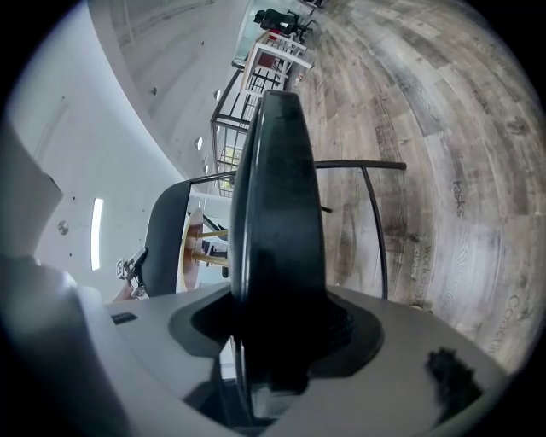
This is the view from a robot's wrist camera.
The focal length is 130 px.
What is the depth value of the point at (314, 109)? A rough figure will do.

88 centimeters

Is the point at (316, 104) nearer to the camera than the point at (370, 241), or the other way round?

the point at (370, 241)

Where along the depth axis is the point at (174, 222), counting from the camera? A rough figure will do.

37 centimeters

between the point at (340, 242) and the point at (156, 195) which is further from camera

the point at (156, 195)

